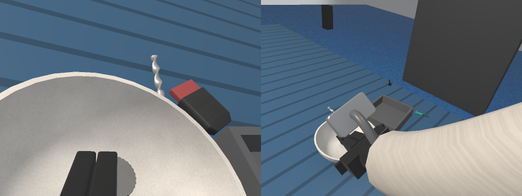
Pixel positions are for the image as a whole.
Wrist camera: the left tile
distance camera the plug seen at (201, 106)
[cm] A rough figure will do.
21cm
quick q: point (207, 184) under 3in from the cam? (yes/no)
no
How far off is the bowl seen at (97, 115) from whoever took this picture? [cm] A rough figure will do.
15cm
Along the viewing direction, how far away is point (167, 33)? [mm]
286mm
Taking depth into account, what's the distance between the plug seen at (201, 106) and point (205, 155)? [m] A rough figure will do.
0.07m
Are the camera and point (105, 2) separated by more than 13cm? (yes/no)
yes
